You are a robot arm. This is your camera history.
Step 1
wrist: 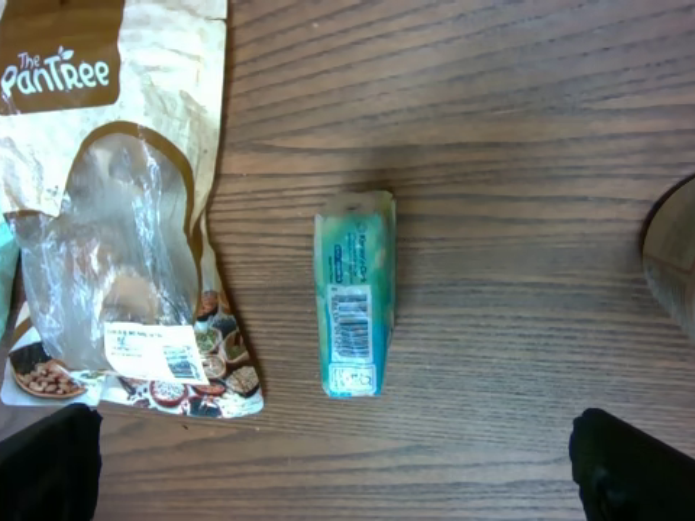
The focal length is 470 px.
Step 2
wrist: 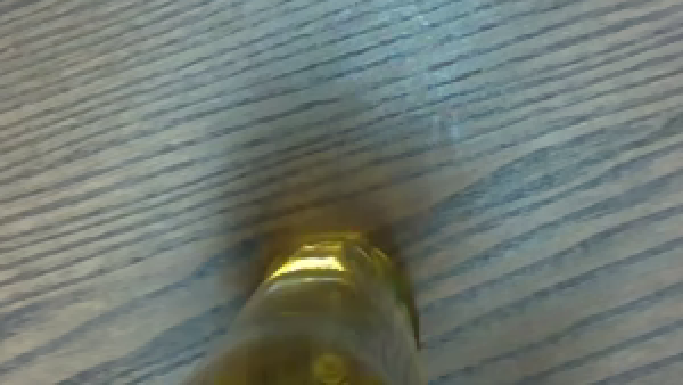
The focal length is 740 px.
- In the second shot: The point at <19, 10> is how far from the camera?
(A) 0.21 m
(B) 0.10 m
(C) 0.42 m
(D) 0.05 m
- A
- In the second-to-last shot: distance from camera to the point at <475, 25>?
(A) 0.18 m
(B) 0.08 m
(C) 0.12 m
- A
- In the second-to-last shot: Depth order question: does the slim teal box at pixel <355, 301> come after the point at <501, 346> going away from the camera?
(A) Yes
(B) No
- B
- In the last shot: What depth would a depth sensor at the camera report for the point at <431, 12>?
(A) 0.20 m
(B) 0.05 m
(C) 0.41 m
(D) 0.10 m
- A
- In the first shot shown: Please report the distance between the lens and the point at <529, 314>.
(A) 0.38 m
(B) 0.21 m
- B
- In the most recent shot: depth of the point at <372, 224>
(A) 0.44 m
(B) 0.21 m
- B
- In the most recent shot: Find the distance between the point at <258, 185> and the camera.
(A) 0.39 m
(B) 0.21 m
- B
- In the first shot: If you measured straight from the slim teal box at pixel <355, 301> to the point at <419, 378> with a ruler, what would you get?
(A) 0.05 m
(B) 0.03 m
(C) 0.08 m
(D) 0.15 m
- C
